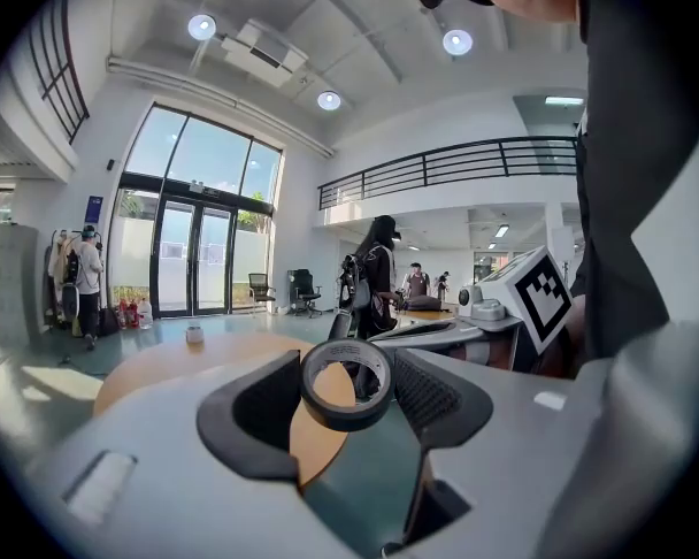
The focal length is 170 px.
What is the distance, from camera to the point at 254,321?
10.308 feet

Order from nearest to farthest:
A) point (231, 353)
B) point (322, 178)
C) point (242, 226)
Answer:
point (231, 353), point (242, 226), point (322, 178)

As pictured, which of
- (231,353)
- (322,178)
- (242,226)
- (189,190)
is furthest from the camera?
(322,178)

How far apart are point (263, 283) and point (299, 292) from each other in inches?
34.55

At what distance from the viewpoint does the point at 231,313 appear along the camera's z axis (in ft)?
10.830

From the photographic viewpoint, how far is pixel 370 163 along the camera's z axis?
3463mm

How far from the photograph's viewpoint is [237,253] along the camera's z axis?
3320mm

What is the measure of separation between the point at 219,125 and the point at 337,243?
4418mm

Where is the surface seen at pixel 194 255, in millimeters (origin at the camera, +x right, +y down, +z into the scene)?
(-2957, -411, 2590)

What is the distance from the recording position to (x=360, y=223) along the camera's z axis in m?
4.196

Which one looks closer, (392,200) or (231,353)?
(231,353)

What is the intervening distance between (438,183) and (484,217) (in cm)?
136.2

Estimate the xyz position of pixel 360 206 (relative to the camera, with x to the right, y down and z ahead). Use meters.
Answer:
(0.250, -1.616, 3.608)

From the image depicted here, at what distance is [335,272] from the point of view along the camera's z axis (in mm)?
5458

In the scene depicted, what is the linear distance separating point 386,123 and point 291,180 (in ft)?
8.853

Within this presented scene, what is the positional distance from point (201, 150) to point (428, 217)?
15.827ft

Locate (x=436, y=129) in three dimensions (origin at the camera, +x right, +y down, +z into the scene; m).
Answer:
(1.777, -2.963, 2.531)

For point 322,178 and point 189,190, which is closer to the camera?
point 189,190

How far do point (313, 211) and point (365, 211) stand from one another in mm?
1661

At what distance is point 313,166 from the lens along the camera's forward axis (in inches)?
164.27

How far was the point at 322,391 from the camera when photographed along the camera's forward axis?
546mm

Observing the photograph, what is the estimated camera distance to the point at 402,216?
3.341 metres

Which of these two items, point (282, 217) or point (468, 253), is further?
point (468, 253)
